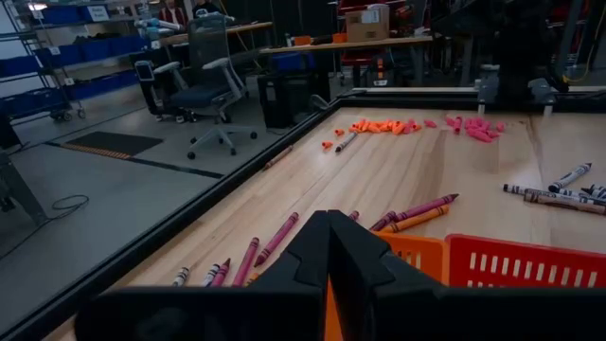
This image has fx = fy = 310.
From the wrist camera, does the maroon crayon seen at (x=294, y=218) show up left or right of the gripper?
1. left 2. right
1. left
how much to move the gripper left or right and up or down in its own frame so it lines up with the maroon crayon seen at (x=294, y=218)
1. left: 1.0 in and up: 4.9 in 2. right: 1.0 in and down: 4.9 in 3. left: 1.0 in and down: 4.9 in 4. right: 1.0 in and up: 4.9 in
3. left: 1.0 in and down: 4.9 in
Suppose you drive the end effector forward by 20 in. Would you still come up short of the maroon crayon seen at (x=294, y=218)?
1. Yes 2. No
2. No
